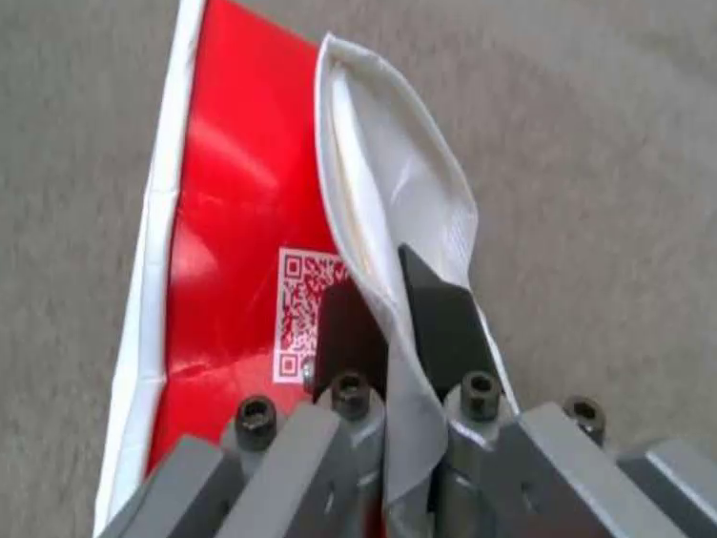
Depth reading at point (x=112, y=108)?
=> 0.176 m
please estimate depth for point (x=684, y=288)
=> 0.180 m
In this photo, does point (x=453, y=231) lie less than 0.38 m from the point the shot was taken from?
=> yes
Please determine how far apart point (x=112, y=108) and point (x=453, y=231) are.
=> 0.134 m
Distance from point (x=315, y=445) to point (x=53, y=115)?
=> 0.155 m
